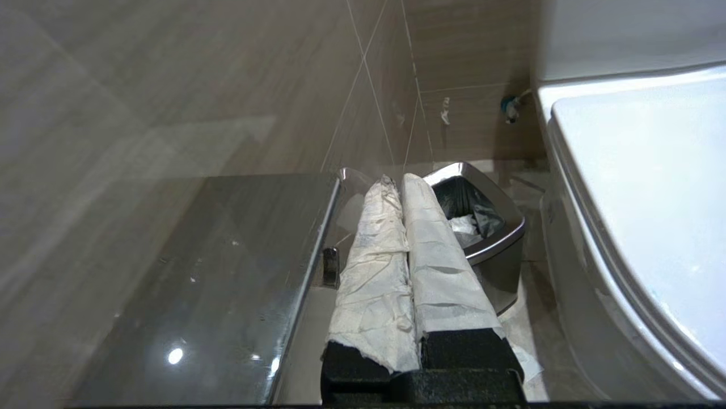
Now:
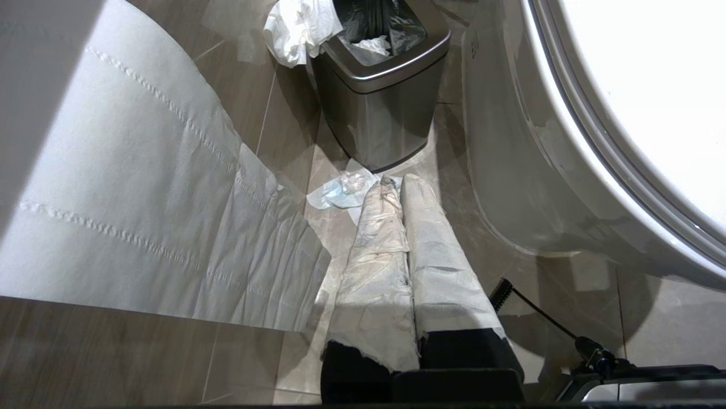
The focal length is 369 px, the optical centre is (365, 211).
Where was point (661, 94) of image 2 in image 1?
[699, 288]
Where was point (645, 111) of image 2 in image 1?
[686, 303]
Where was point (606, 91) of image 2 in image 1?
[648, 287]
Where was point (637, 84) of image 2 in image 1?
[675, 281]
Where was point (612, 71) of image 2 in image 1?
[651, 270]
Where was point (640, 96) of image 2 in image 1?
[680, 291]
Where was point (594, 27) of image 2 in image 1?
[630, 236]
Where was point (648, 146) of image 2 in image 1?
[695, 334]
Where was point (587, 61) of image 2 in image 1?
[628, 263]
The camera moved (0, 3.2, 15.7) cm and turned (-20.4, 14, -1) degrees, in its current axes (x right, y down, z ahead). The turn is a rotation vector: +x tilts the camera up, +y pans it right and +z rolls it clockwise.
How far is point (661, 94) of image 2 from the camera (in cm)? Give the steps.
Match in image 1: (699, 288)
Lens distortion: small
Without the rotation = (699, 288) rotated by (20.4, -14, 1) degrees = (560, 157)
Parallax in x = 560 - 661 = -101 px
Pixels from centre = 560 - 365 = 195 px
Depth = (focal length · move right - pixels from centre · move ahead) / parallax = (369 · 0 - 195 · 15.7) / (-101) = (0 - 3061.5) / (-101) = -3061.5 / (-101) = 30.3 cm
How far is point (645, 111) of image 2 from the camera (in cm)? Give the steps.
Match in image 1: (686, 303)
Lens distortion: small
Without the rotation = (686, 303) rotated by (20.4, -14, 1) degrees = (548, 169)
Parallax in x = 548 - 645 = -97 px
Pixels from centre = 548 - 365 = 183 px
Depth = (focal length · move right - pixels from centre · move ahead) / parallax = (369 · 0 - 183 · 15.7) / (-97) = (0 - 2873.1) / (-97) = -2873.1 / (-97) = 29.6 cm
